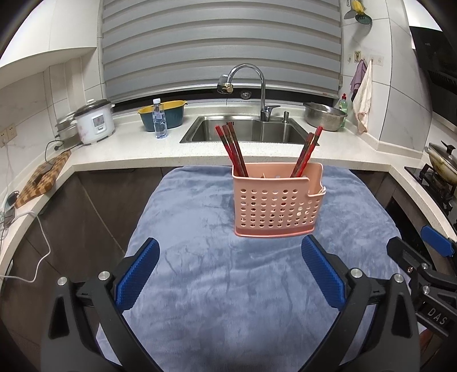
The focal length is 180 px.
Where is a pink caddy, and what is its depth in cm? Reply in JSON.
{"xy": [276, 205], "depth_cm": 31.8}
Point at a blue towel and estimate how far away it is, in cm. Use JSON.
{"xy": [217, 286], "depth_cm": 27.4}
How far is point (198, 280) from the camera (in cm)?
28.4
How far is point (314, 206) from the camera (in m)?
0.325
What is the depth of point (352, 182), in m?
0.504
